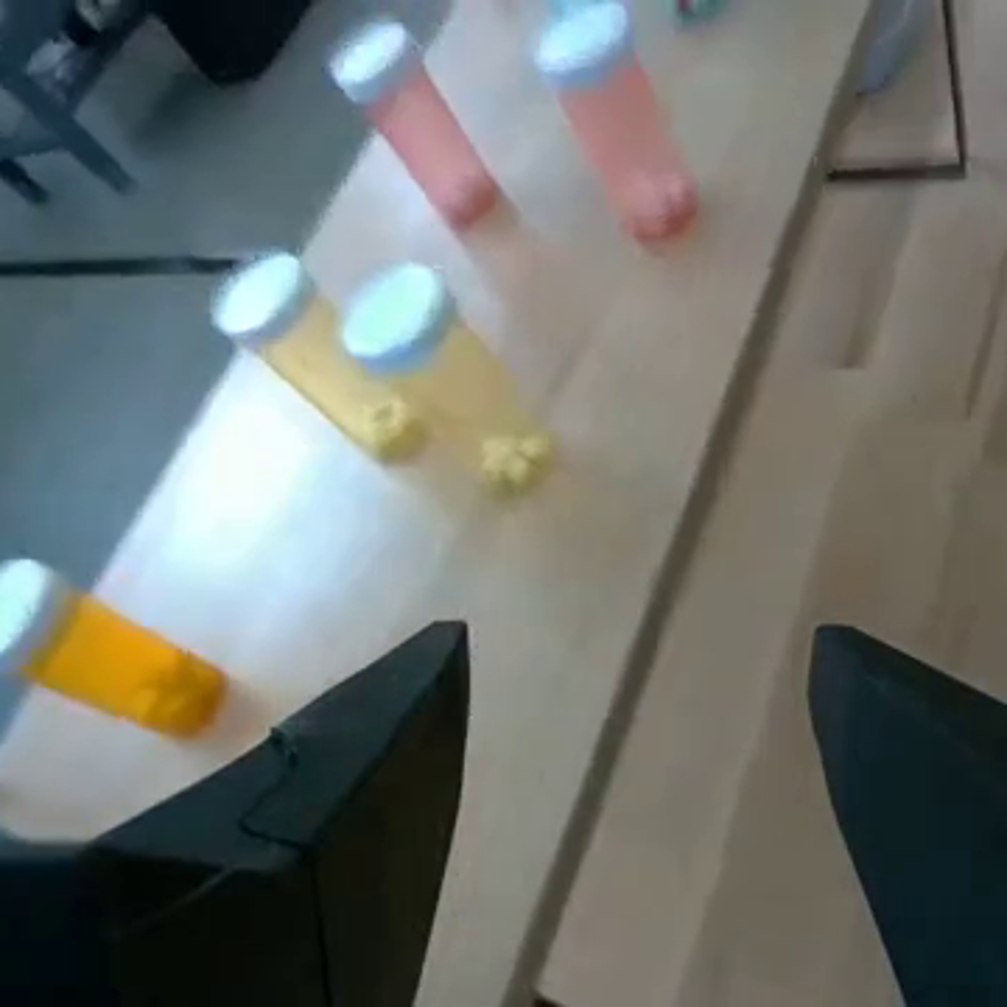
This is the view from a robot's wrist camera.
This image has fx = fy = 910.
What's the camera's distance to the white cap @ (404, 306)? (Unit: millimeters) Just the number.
196
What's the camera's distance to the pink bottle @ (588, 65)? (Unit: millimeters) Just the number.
220
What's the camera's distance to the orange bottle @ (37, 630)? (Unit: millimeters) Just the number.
200
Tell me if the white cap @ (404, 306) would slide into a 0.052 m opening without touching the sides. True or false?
true
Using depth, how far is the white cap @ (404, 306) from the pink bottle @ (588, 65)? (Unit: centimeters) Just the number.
8.0
